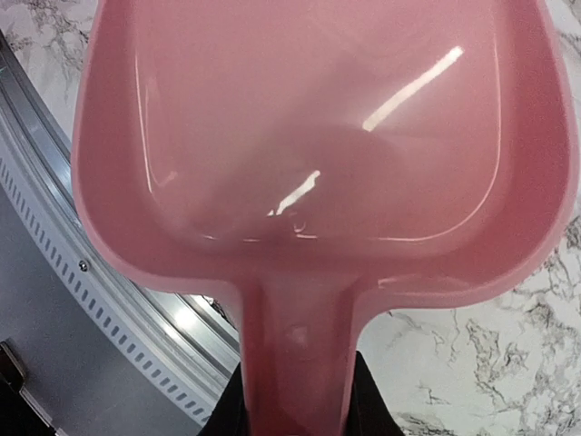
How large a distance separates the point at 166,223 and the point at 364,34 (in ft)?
0.311

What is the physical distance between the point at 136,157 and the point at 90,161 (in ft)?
0.065

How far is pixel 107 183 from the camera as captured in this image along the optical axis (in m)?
0.088

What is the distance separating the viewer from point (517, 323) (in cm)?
15.5

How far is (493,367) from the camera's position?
16.5 cm

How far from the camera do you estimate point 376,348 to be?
0.595ft

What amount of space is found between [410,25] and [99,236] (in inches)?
4.75

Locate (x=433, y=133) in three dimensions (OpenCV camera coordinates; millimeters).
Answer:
(51, -28, 96)

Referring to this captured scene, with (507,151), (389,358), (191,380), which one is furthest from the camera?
(191,380)

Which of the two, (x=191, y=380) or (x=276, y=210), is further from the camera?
(x=191, y=380)

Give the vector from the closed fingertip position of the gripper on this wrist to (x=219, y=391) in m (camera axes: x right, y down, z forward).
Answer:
(-0.053, 0.091, 0.132)

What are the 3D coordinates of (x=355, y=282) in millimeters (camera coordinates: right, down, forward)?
(17, 15, 70)

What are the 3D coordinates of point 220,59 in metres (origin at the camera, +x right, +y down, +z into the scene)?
(-0.022, -0.055, 0.099)

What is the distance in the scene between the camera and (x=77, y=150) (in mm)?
79

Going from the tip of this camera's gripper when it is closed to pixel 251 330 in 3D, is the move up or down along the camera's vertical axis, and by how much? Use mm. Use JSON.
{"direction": "up", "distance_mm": 25}

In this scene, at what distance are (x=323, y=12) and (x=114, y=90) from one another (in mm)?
77

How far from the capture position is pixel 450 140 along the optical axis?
9.5 cm

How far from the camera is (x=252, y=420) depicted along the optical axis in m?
0.068

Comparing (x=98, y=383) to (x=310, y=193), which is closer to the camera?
(x=310, y=193)

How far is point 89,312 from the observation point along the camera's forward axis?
0.246 m

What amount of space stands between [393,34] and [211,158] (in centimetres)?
7.7

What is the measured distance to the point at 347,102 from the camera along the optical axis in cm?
9.8

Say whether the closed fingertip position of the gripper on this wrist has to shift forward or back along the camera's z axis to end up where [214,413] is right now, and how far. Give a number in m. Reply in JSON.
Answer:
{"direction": "back", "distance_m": 0.028}

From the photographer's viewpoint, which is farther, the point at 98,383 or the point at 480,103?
the point at 98,383

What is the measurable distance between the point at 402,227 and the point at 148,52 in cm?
11.0

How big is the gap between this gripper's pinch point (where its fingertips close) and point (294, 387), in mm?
27

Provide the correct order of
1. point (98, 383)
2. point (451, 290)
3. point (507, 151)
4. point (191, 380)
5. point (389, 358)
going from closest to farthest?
point (451, 290), point (507, 151), point (389, 358), point (191, 380), point (98, 383)
